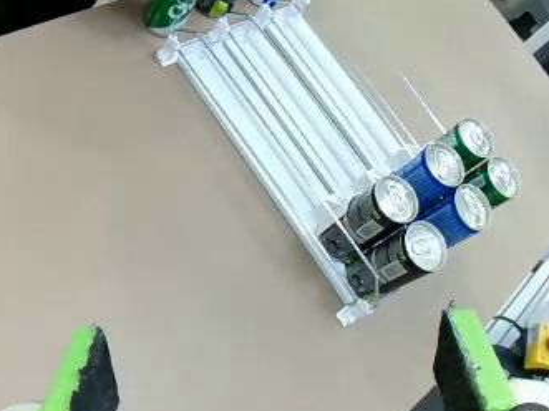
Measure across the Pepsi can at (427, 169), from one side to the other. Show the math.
Actual size ≈ 5.2 cm
Opposite edges: (416, 156), (449, 194)
Apparent size = √((449 - 416)² + (194 - 156)²) = 50 px
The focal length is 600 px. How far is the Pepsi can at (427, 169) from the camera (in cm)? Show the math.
Depth = focal length · actual size / apparent size = 600 · 5.2 / 50 = 62.4 cm
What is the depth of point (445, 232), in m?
0.60
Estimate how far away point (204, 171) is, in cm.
65.1
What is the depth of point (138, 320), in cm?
55.3
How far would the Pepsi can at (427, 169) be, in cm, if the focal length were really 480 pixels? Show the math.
Depth = focal length · actual size / apparent size = 480 · 5.2 / 50 = 49.9 cm
